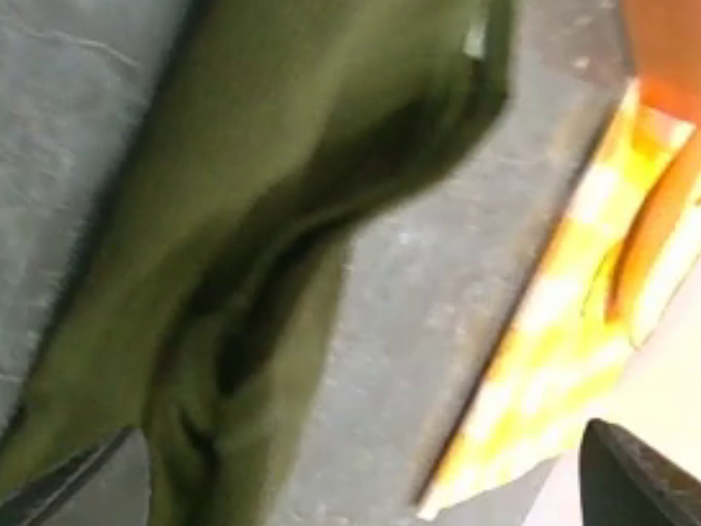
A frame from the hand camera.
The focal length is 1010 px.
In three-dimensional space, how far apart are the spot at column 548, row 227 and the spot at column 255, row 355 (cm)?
approx. 27.0cm
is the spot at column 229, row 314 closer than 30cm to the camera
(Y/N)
Y
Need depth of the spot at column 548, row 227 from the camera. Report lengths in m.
approx. 0.433m
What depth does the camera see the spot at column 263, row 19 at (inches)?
approx. 6.5in
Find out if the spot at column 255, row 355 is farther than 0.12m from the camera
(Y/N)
Y
